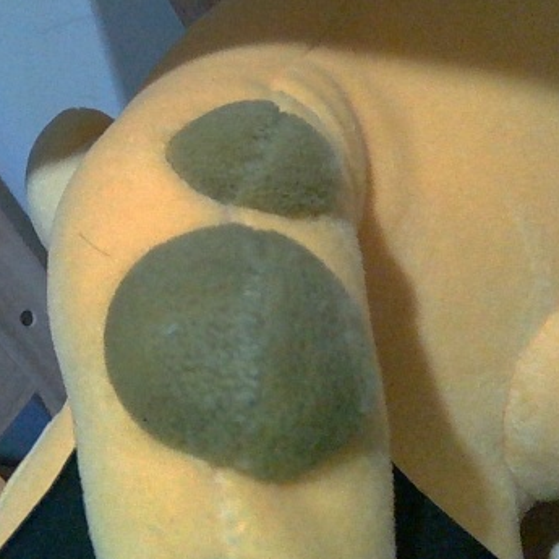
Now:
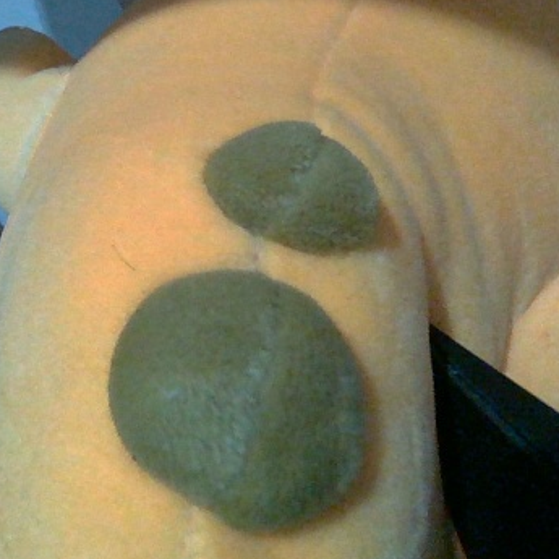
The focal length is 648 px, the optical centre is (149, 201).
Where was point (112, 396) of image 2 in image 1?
on the gripper
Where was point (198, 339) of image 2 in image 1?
moved
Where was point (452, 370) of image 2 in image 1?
on the gripper
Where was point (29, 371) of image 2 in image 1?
moved
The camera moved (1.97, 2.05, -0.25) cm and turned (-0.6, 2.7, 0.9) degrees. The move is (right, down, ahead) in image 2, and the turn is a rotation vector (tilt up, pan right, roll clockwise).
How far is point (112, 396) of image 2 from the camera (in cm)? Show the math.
Same point in image 1: it moves with the camera, so can't triangulate
Depth by eye ≈ 6.4 cm
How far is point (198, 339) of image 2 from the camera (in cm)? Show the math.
Same point in image 1: it moved, so can't triangulate
Depth by eye ≈ 6.2 cm
